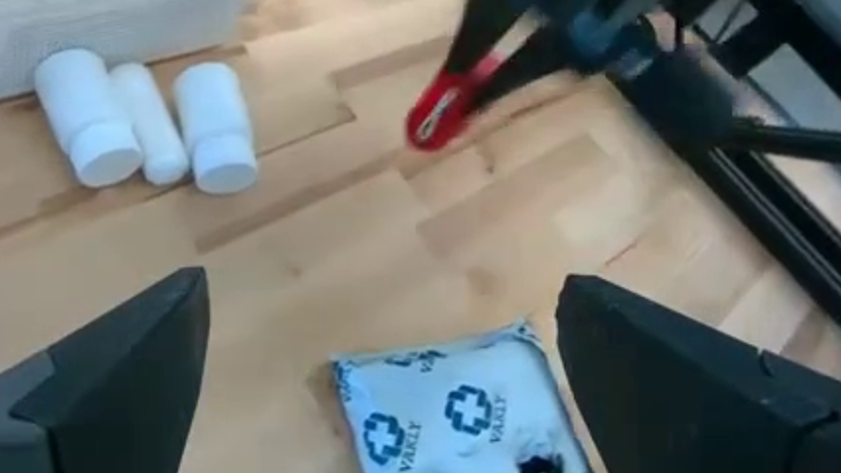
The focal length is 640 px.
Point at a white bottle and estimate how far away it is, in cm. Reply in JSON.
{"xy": [90, 119], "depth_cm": 34.7}
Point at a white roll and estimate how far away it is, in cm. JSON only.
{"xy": [129, 76], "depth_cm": 38.2}
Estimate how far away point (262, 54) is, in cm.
46.2
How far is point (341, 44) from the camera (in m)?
0.498
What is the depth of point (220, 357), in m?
0.338
